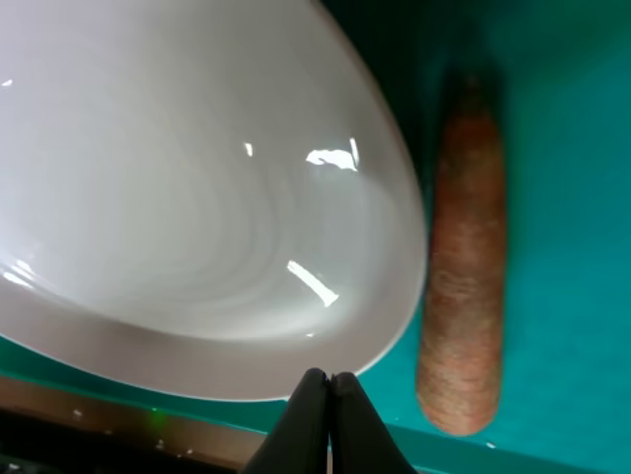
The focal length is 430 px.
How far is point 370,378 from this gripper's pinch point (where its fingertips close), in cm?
9.5

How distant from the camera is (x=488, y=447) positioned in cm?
20.7

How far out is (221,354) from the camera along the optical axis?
0.530ft

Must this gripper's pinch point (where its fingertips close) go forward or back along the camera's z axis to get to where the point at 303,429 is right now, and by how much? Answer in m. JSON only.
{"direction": "back", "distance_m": 0.029}

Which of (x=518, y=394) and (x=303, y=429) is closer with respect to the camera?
(x=303, y=429)

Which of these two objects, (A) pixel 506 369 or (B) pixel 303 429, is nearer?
(B) pixel 303 429

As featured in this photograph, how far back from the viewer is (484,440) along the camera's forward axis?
204 millimetres

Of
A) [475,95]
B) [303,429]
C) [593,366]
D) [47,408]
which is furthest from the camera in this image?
[47,408]

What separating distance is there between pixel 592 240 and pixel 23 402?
0.378 metres

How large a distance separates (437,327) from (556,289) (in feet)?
0.134

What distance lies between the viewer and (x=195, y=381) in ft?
0.550

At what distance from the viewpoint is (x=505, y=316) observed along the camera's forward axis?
13.7 cm

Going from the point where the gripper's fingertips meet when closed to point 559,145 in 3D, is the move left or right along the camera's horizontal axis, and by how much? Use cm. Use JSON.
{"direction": "right", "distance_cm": 5.2}

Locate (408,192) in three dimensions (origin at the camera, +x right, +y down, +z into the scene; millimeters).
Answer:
(21, -10, 95)

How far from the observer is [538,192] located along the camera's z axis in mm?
103

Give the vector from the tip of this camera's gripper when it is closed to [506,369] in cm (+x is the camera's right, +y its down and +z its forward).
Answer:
(7.0, 1.6, 6.3)

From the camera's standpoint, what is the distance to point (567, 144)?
0.093 metres

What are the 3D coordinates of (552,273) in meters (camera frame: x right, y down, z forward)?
(0.068, 0.010, 0.120)

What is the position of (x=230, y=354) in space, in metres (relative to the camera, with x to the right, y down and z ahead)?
(-0.031, 0.044, 0.160)

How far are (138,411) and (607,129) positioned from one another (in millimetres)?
301

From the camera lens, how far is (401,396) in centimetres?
19.0

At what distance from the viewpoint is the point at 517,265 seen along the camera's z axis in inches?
4.75

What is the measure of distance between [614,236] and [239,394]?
0.442ft

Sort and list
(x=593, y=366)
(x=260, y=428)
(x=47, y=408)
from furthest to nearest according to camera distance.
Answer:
1. (x=47, y=408)
2. (x=260, y=428)
3. (x=593, y=366)

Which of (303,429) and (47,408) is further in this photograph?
(47,408)
